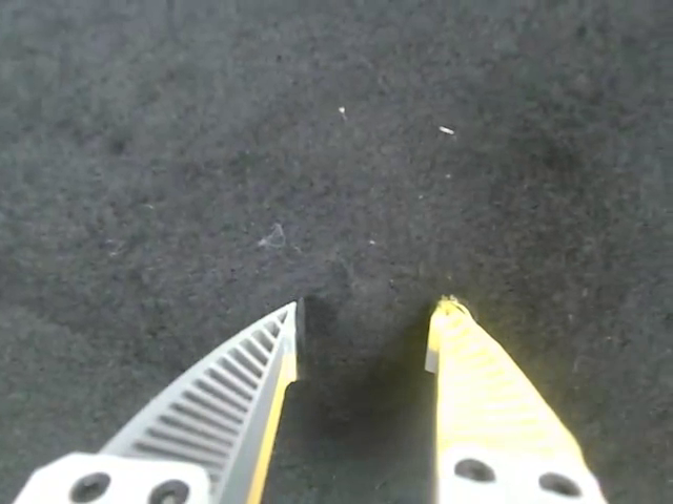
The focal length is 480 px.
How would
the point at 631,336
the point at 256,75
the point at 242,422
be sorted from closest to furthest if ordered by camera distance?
the point at 242,422
the point at 256,75
the point at 631,336

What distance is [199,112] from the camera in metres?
0.110

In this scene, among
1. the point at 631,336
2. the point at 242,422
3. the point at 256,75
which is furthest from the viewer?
the point at 631,336

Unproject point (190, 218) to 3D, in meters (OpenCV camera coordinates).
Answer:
(-0.032, -0.006, 0.114)

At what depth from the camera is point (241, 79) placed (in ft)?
0.352

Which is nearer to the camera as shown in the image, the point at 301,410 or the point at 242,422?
the point at 242,422

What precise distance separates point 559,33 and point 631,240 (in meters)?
0.054

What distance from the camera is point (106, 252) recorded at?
11.6 centimetres

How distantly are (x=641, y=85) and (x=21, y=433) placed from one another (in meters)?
0.180

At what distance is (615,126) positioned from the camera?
111 mm

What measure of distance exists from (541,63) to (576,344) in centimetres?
7.3

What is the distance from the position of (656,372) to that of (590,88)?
8.1 centimetres

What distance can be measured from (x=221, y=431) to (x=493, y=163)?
0.084 metres

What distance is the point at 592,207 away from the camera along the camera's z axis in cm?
11.8

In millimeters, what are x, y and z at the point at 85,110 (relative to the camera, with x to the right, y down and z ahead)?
(-54, -31, 109)

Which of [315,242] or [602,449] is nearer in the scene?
[315,242]

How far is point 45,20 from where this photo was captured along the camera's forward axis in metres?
0.102

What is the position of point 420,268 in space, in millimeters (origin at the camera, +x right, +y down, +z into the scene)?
(24, 6, 119)

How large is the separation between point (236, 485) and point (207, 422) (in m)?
0.013

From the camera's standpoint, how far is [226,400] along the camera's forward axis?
0.091 meters

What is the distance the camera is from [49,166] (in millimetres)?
113

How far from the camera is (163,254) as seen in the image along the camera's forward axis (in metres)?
0.117

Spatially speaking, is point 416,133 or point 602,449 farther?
point 602,449
